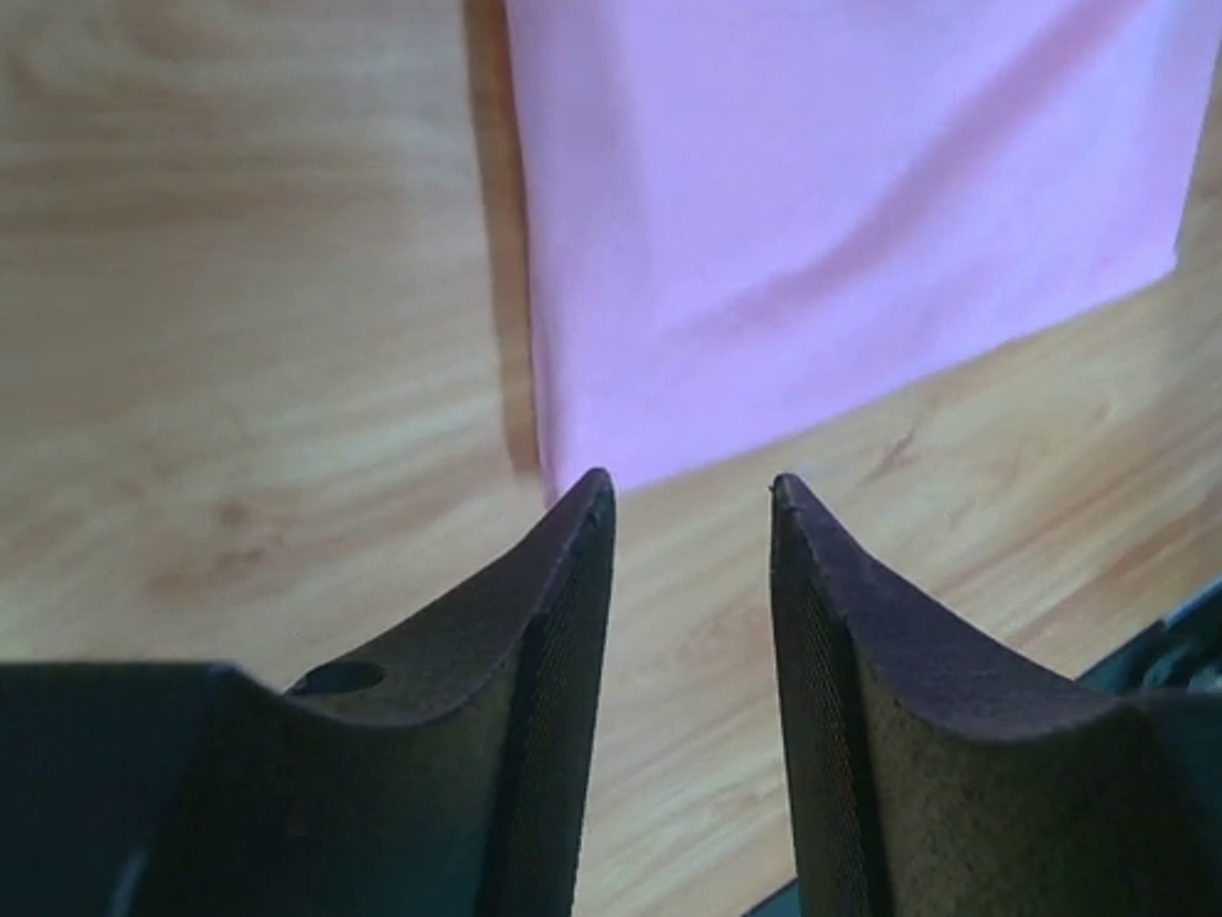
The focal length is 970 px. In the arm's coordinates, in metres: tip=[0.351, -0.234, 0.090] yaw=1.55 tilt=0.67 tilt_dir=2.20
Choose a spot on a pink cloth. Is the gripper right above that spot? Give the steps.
Pink cloth: pixel (863, 35)
Spot straight below the gripper: (495, 317)
Error right in the image ≈ 0.088 m
Error up in the image ≈ 0.055 m
Image right, in the arm's axes = (cos(yaw), sin(yaw)) = (cos(1.55), sin(1.55)) = (0.021, 1.000)
Image up, in the arm's axes = (-sin(yaw), cos(yaw)) = (-1.000, 0.021)
Move = error right × image right + error up × image up = 0.088 × (0.021, 1.000) + 0.055 × (-1.000, 0.021) = (-0.053, 0.089) m
Goal = tip + move = (0.351, -0.234) + (-0.053, 0.089) = (0.298, -0.145) m
Distance to move = √((-0.053)² + 0.089²) = 0.104 m
Lined up (within 0.02 m)? 0.104 ≥ 0.02, so no
